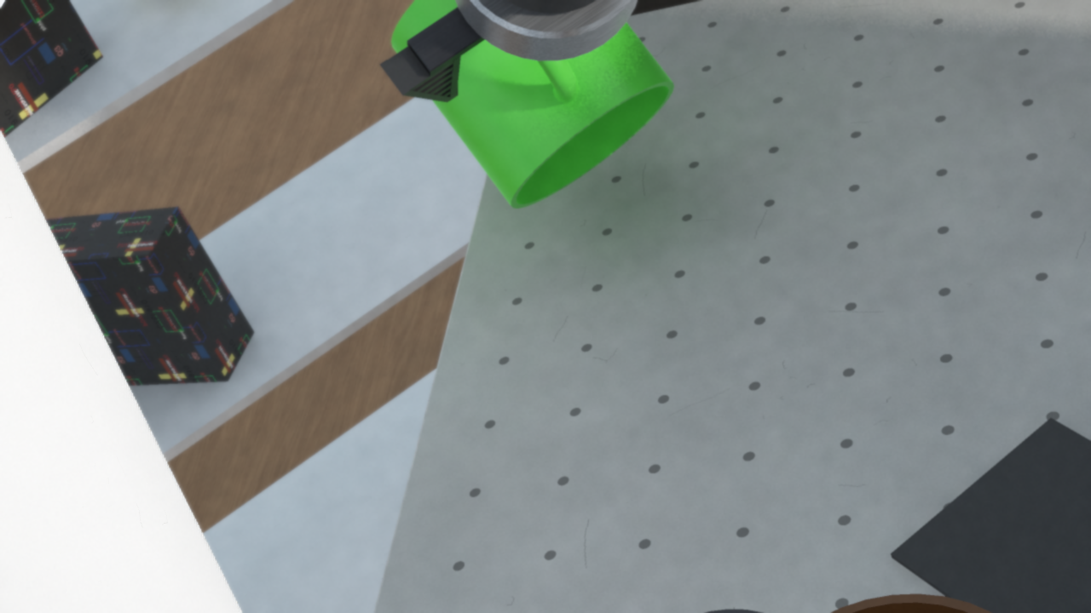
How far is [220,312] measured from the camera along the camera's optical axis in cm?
158.8

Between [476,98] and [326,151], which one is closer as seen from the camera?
[476,98]

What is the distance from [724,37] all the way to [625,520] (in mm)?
316

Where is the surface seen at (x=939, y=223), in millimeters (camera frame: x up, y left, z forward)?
(35, -164, 776)

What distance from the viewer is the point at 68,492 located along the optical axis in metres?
0.344

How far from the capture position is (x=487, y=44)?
0.784 metres

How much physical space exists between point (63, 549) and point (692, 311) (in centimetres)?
47.2

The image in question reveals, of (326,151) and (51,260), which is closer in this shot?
(51,260)

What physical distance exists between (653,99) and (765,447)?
197mm

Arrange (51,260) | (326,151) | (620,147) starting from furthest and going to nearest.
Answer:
1. (326,151)
2. (620,147)
3. (51,260)

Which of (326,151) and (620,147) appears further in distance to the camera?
(326,151)

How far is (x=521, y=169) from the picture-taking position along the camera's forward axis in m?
0.790

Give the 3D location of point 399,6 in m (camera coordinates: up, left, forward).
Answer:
(0.423, 0.206, 2.626)

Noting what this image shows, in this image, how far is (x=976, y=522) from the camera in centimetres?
65.1

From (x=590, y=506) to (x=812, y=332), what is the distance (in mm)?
117

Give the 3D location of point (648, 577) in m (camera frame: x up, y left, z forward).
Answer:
(-0.100, -0.038, 0.687)

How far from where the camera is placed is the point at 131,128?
2630mm

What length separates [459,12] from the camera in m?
0.711

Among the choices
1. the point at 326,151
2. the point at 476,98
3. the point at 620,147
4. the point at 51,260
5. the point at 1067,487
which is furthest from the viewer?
the point at 326,151

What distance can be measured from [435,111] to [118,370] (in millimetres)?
1444

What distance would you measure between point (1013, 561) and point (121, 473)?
1.219 feet

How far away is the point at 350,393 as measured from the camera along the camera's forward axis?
2.022 meters

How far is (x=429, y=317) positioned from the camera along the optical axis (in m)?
2.075
